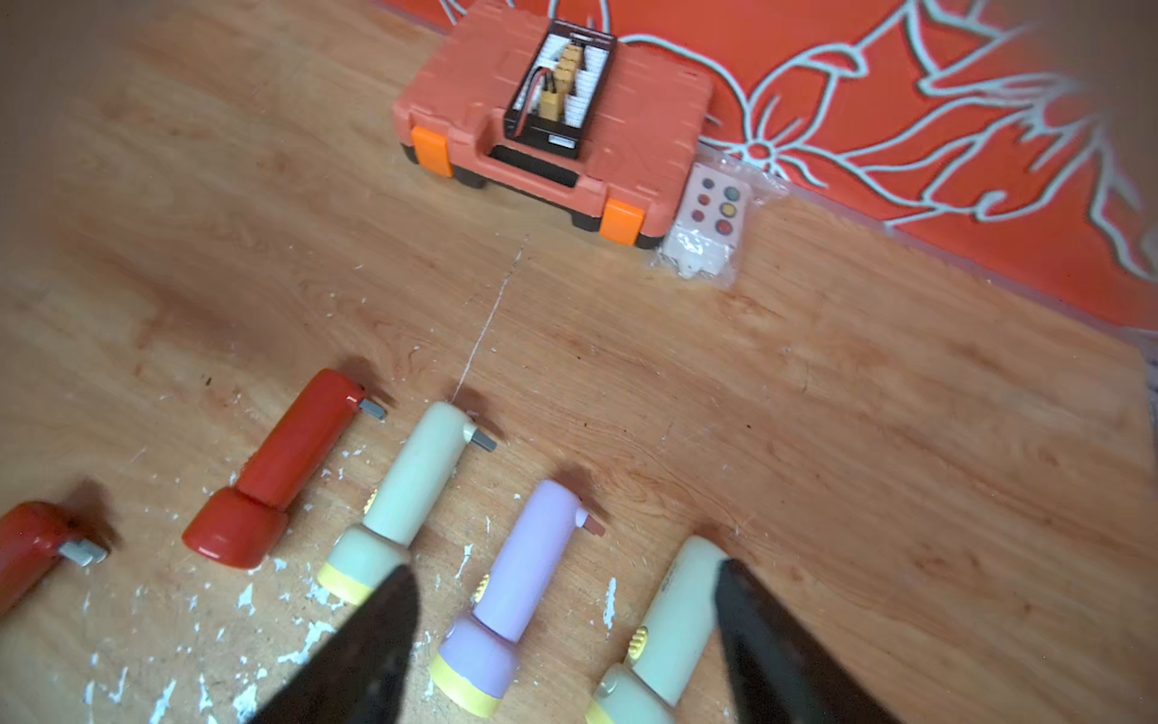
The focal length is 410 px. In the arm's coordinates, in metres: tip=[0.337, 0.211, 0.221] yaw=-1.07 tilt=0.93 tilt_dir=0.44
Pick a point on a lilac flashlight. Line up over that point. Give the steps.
Lilac flashlight: at (521, 581)
Going straight down, the gripper lands at: (542, 574)
Error right in the picture ≈ -0.012 m
Error up in the picture ≈ -0.004 m
Picture right, in the arm's axes = (cos(yaw), sin(yaw)) = (cos(-1.07), sin(-1.07)) = (0.480, -0.877)
Picture up, in the arm's axes = (-sin(yaw), cos(yaw)) = (0.877, 0.480)
Move = error right * picture right + error up * picture up = -0.012 * (0.480, -0.877) + (-0.004) * (0.877, 0.480) = (-0.009, 0.009) m
New position = tip + move = (0.337, 0.211) + (-0.009, 0.009) = (0.328, 0.220) m
Distance to move = sqrt((-0.009)^2 + 0.009^2) = 0.013 m
Lined up to begin with (within 0.02 m)? 0.013 < 0.02, so yes
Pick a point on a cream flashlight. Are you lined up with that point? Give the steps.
Cream flashlight: at (677, 613)
Going straight down, the gripper lands at: (542, 574)
Error right in the picture ≈ 0.084 m
Error up in the picture ≈ -0.019 m
Picture right, in the arm's axes = (cos(yaw), sin(yaw)) = (cos(-1.07), sin(-1.07)) = (0.480, -0.877)
Picture up, in the arm's axes = (-sin(yaw), cos(yaw)) = (0.877, 0.480)
Move = error right * picture right + error up * picture up = 0.084 * (0.480, -0.877) + (-0.019) * (0.877, 0.480) = (0.024, -0.083) m
New position = tip + move = (0.337, 0.211) + (0.024, -0.083) = (0.361, 0.128) m
Distance to move = sqrt(0.024^2 + (-0.083)^2) = 0.086 m
Lined up (within 0.02 m)? 0.086 >= 0.02, so no
